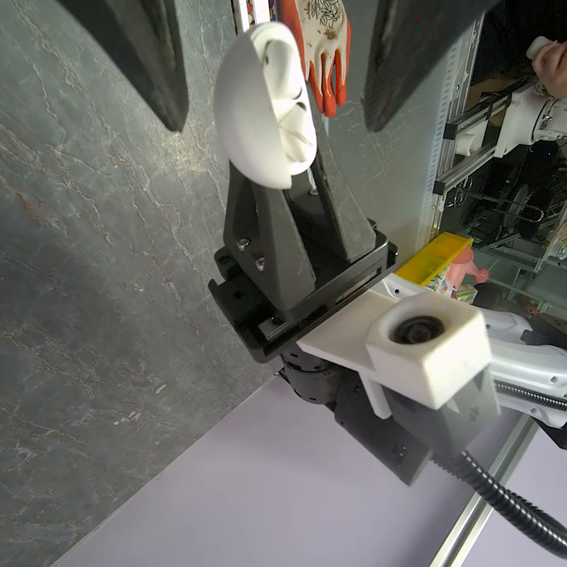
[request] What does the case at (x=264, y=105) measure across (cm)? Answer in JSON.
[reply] {"estimate_cm": 3.4}
